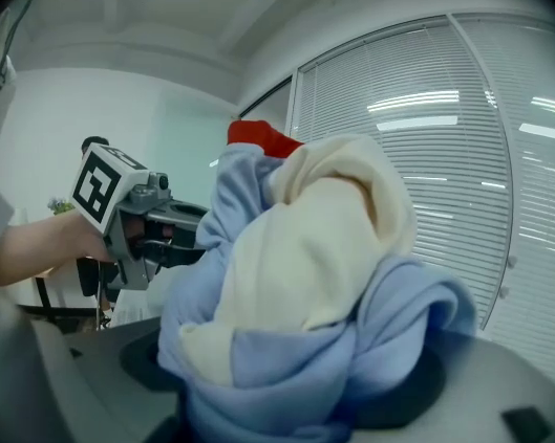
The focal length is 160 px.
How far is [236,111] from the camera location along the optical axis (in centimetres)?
154.2

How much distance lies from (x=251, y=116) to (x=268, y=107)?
258mm

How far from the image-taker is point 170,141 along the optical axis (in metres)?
1.159

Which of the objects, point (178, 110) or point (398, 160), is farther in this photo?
point (178, 110)

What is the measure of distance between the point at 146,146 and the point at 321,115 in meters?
1.349

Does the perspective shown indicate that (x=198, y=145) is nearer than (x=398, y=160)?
No

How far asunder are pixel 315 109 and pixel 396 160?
1.914ft

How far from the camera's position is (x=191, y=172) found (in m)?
1.327

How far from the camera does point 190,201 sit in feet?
4.415

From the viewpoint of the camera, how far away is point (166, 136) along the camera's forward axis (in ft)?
3.694

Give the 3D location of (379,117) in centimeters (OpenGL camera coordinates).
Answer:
(44.0, 45.4, -56.6)

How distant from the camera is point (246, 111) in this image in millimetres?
1494

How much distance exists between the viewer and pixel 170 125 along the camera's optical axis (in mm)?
1130

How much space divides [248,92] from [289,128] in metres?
0.992

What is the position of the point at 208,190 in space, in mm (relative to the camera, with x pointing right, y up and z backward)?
(-668, 314, -1453)

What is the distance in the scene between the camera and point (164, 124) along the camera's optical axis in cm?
109.2

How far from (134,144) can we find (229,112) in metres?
0.984

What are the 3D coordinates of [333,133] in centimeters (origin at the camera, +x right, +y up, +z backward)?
(28.6, 45.3, -74.7)

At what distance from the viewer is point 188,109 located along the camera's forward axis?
1.209 meters

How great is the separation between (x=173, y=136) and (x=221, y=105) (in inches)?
24.75

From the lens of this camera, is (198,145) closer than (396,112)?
No
